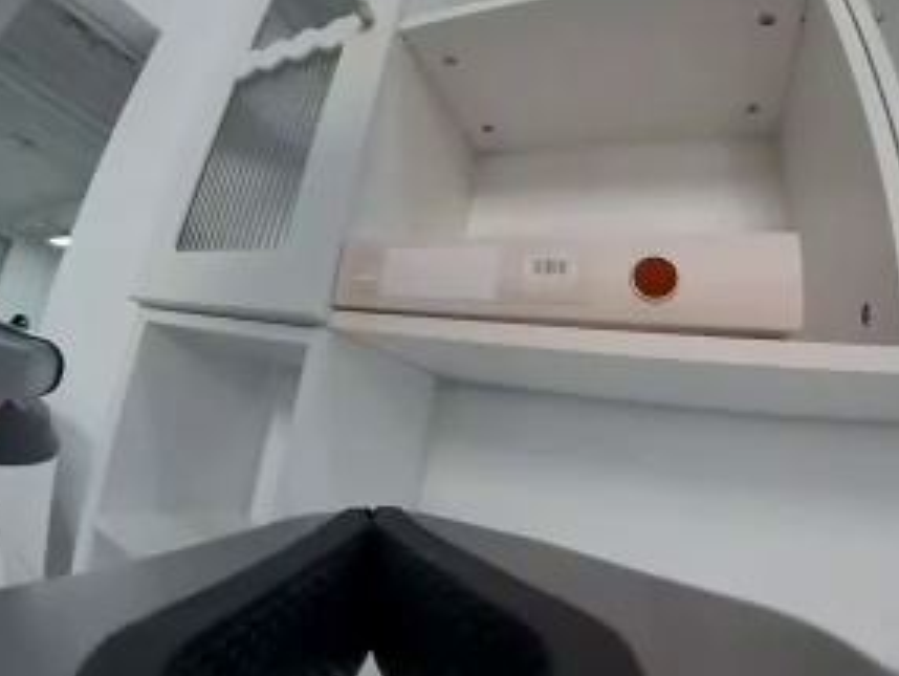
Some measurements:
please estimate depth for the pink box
In camera coordinates, the pink box has a depth of 27.6 cm.

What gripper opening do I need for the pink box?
In reality, the pink box is 5.1 cm wide.

